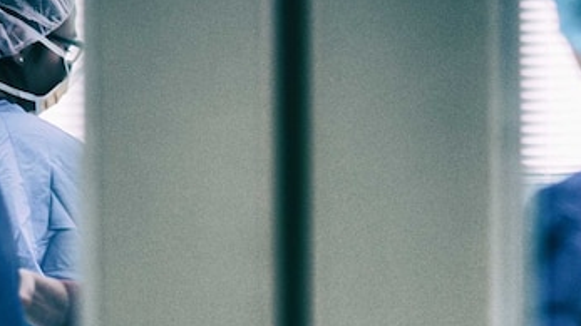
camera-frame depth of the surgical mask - 2.51 m
